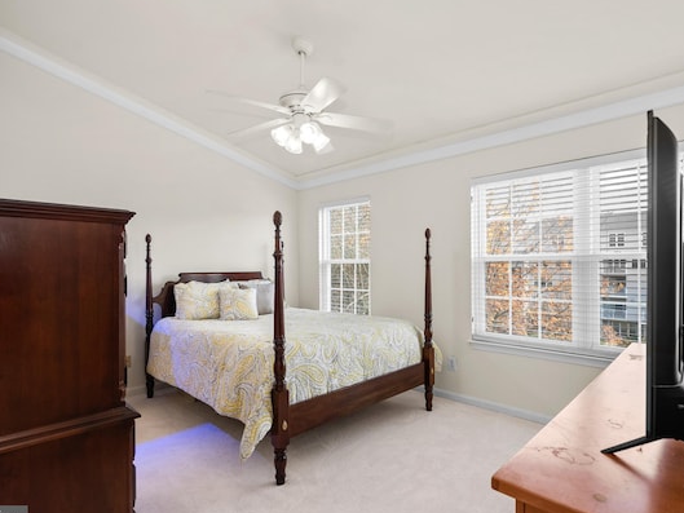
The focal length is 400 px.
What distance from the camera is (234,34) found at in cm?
272

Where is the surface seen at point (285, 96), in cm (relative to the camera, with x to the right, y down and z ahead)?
(-32, -92, 232)

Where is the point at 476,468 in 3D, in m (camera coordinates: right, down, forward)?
(0.82, 1.29, 2.42)

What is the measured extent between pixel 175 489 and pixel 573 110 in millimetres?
3583

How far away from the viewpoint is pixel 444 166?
3.70 m

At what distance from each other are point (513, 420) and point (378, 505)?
61.6 inches

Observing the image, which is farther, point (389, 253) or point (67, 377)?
point (389, 253)

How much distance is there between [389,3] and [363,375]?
2.33m

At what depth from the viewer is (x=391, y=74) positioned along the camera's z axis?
2.84m

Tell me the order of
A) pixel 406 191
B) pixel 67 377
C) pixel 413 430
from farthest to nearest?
pixel 406 191 → pixel 413 430 → pixel 67 377

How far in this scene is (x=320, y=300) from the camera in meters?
4.95

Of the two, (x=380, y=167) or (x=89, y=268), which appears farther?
(x=380, y=167)

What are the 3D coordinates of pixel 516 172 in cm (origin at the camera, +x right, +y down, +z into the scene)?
(141, -68, 322)

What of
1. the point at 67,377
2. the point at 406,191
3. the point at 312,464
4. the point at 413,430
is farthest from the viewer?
the point at 406,191

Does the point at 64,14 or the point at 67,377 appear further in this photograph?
the point at 64,14

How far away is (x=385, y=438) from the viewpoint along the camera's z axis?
2861 millimetres

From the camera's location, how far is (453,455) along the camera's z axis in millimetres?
2588

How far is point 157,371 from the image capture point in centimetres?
367

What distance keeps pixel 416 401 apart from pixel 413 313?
0.81 metres

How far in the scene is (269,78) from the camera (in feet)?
10.3

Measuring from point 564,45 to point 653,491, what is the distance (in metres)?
2.39

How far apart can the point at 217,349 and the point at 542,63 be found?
280 cm

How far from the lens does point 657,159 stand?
0.79 m
